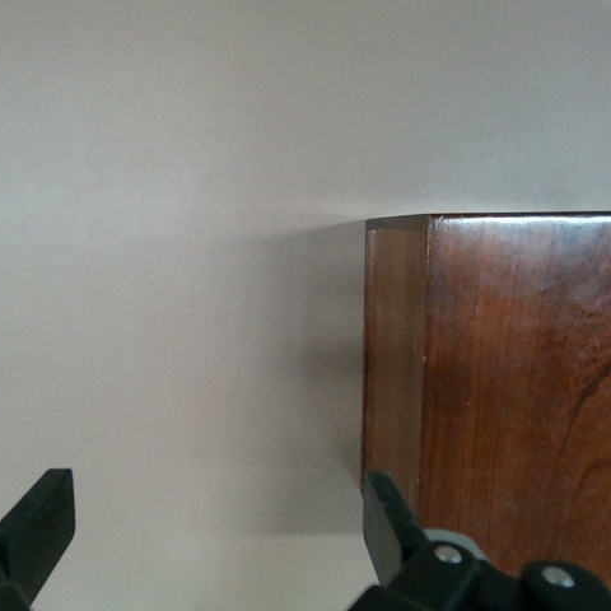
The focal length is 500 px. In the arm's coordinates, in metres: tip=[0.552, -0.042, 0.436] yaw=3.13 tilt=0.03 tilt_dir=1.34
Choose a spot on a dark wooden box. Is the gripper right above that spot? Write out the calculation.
Dark wooden box: pixel (509, 321)
Spot straight below the gripper: (244, 317)
Gap right in the picture ~ 0.215 m
Gap up in the picture ~ 0.022 m
Picture right, in the arm's axes = (cos(yaw), sin(yaw)) = (cos(3.13), sin(3.13)) = (-1.000, 0.012)
Picture up, in the arm's axes = (-sin(yaw), cos(yaw)) = (-0.012, -1.000)
Move = gap right * picture right + gap up * picture up = 0.215 * (-1.000, 0.012) + 0.022 * (-0.012, -1.000) = (-0.215, -0.019) m
New position = tip + move = (0.552, -0.042) + (-0.215, -0.019) = (0.337, -0.061) m
Length of the move = sqrt((-0.215)**2 + (-0.019)**2) = 0.216 m
Lined up (within 0.02 m)? 0.216 >= 0.02, so no
